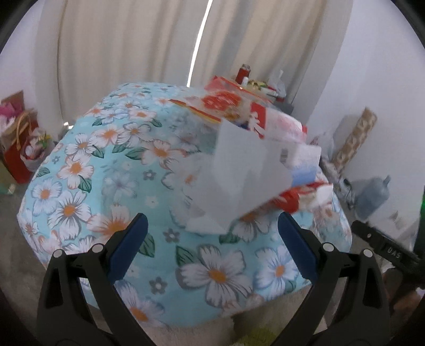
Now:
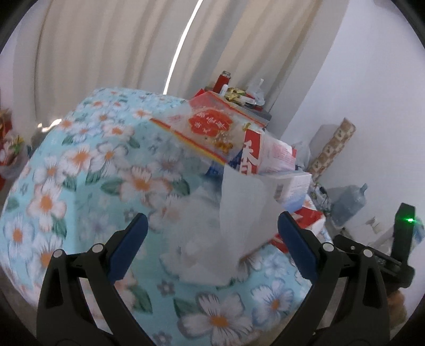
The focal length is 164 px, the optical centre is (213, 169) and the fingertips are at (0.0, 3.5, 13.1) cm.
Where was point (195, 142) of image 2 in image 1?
[206, 114]
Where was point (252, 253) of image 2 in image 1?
[258, 214]
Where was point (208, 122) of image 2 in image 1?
[219, 100]
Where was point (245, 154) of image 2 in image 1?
[251, 124]
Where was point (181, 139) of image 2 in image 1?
[195, 113]
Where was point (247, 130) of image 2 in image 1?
[253, 104]
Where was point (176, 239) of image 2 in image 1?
[187, 194]
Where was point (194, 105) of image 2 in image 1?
[208, 89]
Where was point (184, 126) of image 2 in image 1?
[198, 103]
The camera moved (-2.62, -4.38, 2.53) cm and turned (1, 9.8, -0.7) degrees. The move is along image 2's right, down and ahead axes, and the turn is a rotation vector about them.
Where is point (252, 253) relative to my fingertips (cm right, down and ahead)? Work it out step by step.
In image 1: (258, 214)
Lens distortion: too large to triangulate
Depth by eye ~ 19.5 cm
Right of the camera ~ 5.2 cm
Down from the camera ~ 11.2 cm
From the fingertips = (right, down, depth) - fingertips = (5.2, 11.2, 19.5) - (0.0, 3.5, 13.1) = (5.2, 7.7, 6.4) cm
If I closed now, would that point be between the fingertips? no
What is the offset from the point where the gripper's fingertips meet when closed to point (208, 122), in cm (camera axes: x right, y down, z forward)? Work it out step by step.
In image 1: (219, 100)
Lens distortion: too large to triangulate
Depth by eye ~ 23.8 cm
Right of the camera ~ -0.6 cm
Down from the camera ~ -7.0 cm
From the fingertips = (right, down, depth) - fingertips = (-0.6, -7.0, 23.8) - (0.0, 3.5, 13.1) = (-0.6, -10.5, 10.7) cm
If I closed now, would that point be between the fingertips? no
